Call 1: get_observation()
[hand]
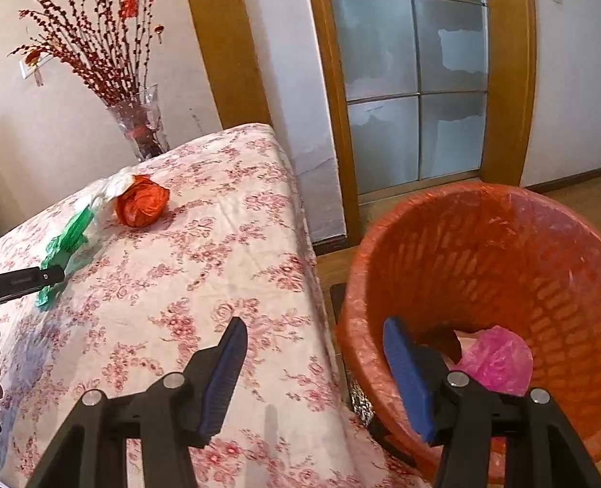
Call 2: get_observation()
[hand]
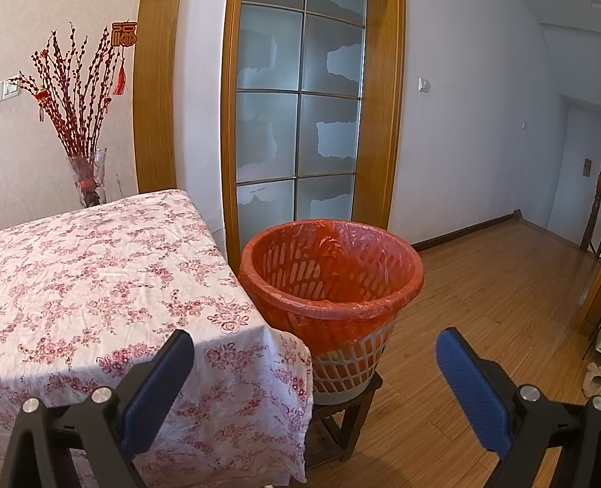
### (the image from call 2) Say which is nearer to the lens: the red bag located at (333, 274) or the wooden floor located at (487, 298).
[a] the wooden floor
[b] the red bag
b

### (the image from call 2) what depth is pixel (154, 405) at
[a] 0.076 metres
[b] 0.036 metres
a

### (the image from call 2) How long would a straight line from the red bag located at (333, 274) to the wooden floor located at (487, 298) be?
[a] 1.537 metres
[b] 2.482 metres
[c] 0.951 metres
a

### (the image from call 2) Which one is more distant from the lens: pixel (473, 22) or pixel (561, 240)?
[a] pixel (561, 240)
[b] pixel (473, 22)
a

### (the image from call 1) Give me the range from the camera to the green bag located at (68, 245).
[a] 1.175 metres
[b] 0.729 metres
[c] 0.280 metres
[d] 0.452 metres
c

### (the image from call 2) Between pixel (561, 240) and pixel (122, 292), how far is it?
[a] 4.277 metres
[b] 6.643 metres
a

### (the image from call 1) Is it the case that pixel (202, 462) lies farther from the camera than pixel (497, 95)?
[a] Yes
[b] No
b

